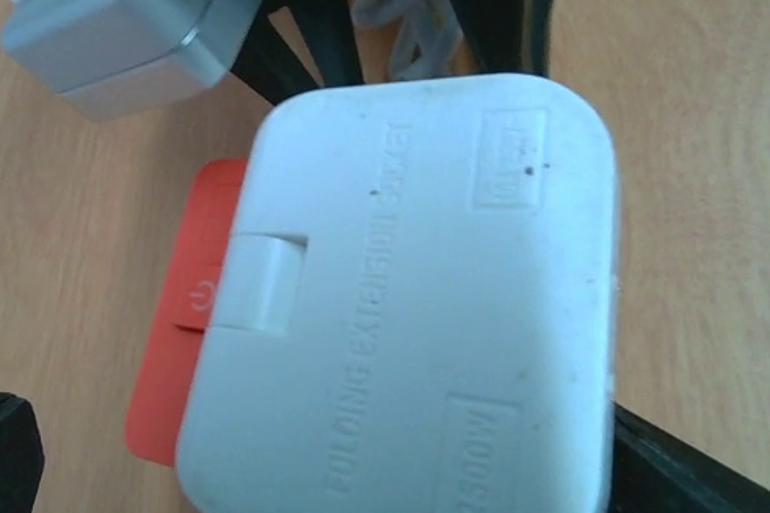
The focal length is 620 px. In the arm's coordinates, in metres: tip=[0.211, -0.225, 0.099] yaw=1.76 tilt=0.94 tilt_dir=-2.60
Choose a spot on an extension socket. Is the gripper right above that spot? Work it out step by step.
Extension socket: at (413, 330)
Going straight down, the gripper lands at: (301, 432)
Error right in the image ≈ 0.023 m
Error up in the image ≈ 0.010 m
Image right, in the arm's axes = (cos(yaw), sin(yaw)) = (cos(1.76), sin(1.76)) = (-0.188, 0.982)
Image up, in the arm's axes = (-sin(yaw), cos(yaw)) = (-0.982, -0.188)
Move = error right × image right + error up × image up = 0.023 × (-0.188, 0.982) + 0.010 × (-0.982, -0.188) = (-0.014, 0.021) m
Target = tip + move = (0.211, -0.225) + (-0.014, 0.021) = (0.197, -0.204) m
Length of the move = √((-0.014)² + 0.021²) = 0.025 m
Lined up (within 0.02 m)? 0.025 ≥ 0.02, so no
